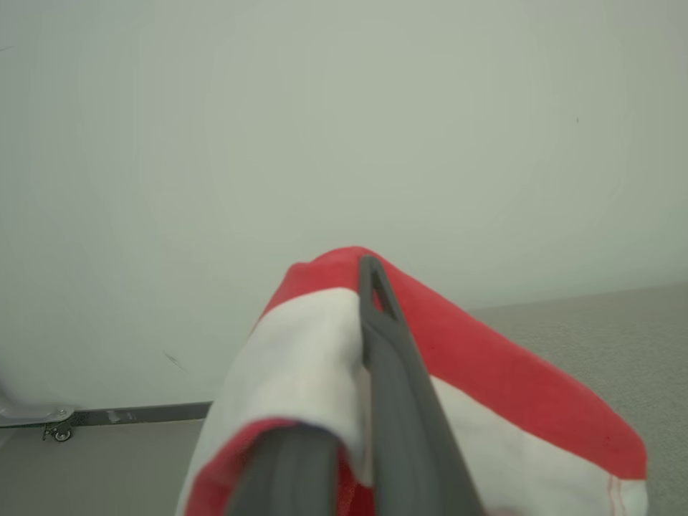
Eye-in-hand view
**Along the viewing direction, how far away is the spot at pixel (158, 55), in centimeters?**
61.0

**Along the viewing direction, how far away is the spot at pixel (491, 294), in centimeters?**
72.7

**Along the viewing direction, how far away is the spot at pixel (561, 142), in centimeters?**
61.1

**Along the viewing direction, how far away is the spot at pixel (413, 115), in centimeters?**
61.5

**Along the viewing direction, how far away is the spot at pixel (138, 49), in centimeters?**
60.8

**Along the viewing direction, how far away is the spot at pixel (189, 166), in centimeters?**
67.6

